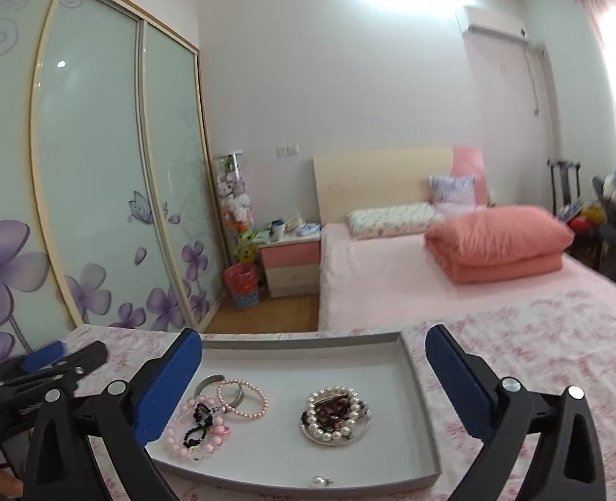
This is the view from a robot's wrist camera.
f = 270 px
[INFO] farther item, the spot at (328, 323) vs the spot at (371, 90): The spot at (371, 90)
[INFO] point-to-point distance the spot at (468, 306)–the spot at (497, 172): 1.88m
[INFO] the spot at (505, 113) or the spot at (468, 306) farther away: The spot at (505, 113)
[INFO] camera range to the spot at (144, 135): 1.28m
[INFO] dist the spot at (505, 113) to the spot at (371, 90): 1.36m
